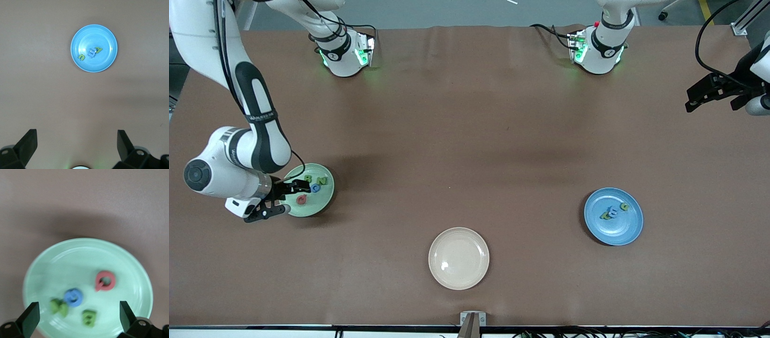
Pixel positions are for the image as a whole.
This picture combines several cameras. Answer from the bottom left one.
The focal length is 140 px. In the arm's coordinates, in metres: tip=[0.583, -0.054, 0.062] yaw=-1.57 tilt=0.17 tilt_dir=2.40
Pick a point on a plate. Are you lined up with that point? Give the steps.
Plate: at (73, 261)
Going straight down, the gripper lands at: (85, 281)
Offset right in the picture ~ -0.019 m
Offset up in the picture ~ 0.035 m
Picture right, in the arm's axes = (cos(yaw), sin(yaw)) = (cos(-1.57), sin(-1.57)) = (0.001, -1.000)
Picture up, in the arm's axes = (-sin(yaw), cos(yaw)) = (1.000, 0.001)
Move = offset right * picture right + offset up * picture up = -0.019 * (0.001, -1.000) + 0.035 * (1.000, 0.001) = (0.035, 0.019) m
New position = tip + move = (0.583, -0.054) + (0.035, 0.019) = (0.618, -0.035) m
Length of the move = sqrt(0.035**2 + 0.019**2) = 0.040 m
Lined up (within 0.02 m)? 0.040 >= 0.02, so no
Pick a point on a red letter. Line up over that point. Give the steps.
Red letter: at (105, 281)
Going straight down, the gripper lands at: (85, 281)
Offset right in the picture ~ 0.032 m
Offset up in the picture ~ 0.003 m
Picture right, in the arm's axes = (cos(yaw), sin(yaw)) = (cos(-1.57), sin(-1.57)) = (0.001, -1.000)
Picture up, in the arm's axes = (-sin(yaw), cos(yaw)) = (1.000, 0.001)
Move = offset right * picture right + offset up * picture up = 0.032 * (0.001, -1.000) + 0.003 * (1.000, 0.001) = (0.003, -0.032) m
New position = tip + move = (0.583, -0.054) + (0.003, -0.032) = (0.586, -0.086) m
Length of the move = sqrt(0.003**2 + (-0.032)**2) = 0.032 m
Lined up before the move (within 0.02 m)? 0.032 >= 0.02, so no
